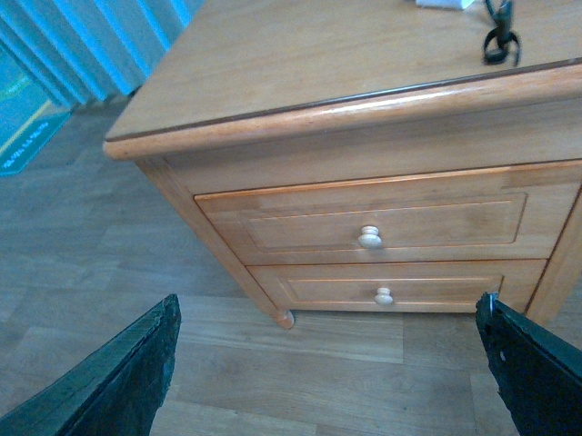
lateral move to align with the round pale knob @ 368,240 (cm):
7.3 to the right
TCP lateral offset to the drawer @ 437,286 (cm):
18.6 to the right
forward TCP travel left to the round pale knob @ 368,240 (cm):
24.7
the drawer @ 437,286 along-axis offset from the gripper tips (cm):
29.9
